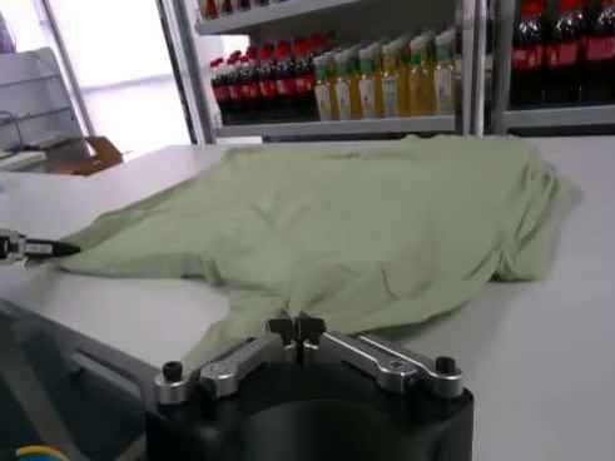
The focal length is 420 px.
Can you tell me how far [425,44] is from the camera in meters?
1.120

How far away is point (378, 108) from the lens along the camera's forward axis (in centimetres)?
122.8

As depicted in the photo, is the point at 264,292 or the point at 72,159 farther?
the point at 72,159

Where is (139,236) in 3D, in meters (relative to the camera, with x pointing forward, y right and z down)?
(0.530, -0.219, 0.007)

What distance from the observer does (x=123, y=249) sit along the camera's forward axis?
496mm

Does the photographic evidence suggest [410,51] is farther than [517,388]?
Yes

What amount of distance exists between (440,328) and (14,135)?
3501 mm

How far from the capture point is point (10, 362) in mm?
697

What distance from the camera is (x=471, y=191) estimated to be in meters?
0.482

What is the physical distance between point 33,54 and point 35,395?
310.1 cm

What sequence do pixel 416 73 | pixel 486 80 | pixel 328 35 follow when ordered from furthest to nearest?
pixel 328 35
pixel 416 73
pixel 486 80

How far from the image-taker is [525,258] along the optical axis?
0.366 m

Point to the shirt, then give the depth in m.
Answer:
(357, 226), 0.447 m

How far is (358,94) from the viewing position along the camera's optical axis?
125.1cm

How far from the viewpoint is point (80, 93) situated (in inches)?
115.92

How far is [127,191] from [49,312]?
38.9 centimetres

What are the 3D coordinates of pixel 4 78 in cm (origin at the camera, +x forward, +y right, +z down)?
(282.0, -215.1, -107.9)

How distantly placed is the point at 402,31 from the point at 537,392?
1.362 m
